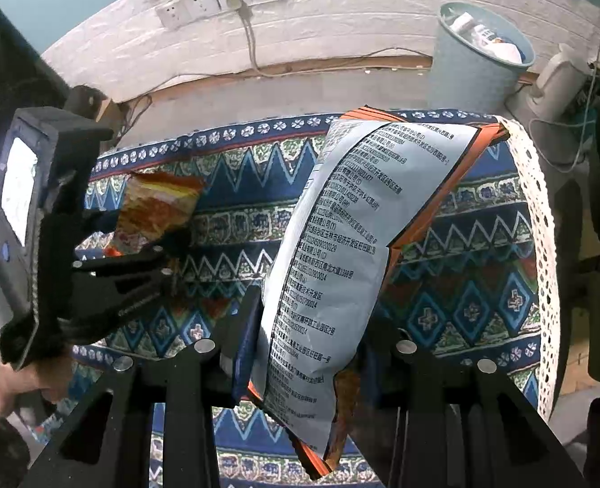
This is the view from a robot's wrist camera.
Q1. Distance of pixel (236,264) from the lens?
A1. roughly 20.9 cm

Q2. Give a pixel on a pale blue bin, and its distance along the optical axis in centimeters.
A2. (473,66), 36.9 cm

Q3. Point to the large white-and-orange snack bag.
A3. (343,259)

